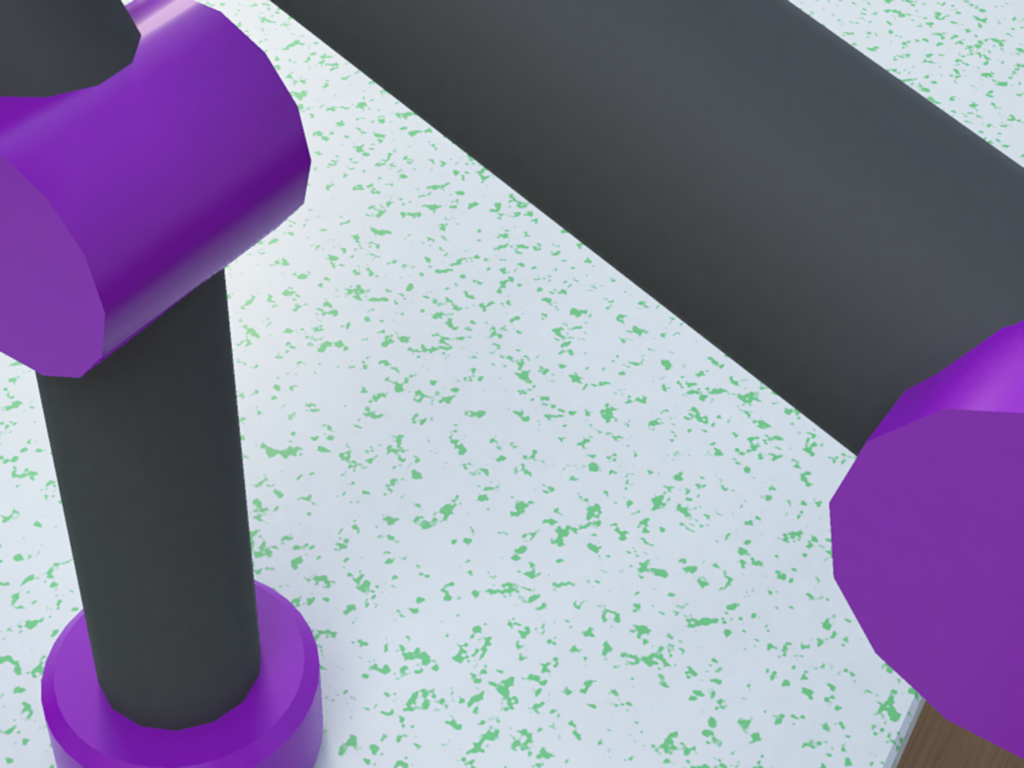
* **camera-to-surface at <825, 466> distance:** 57.7 centimeters
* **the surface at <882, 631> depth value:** 22.4 centimeters
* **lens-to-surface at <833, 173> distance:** 21.4 centimeters
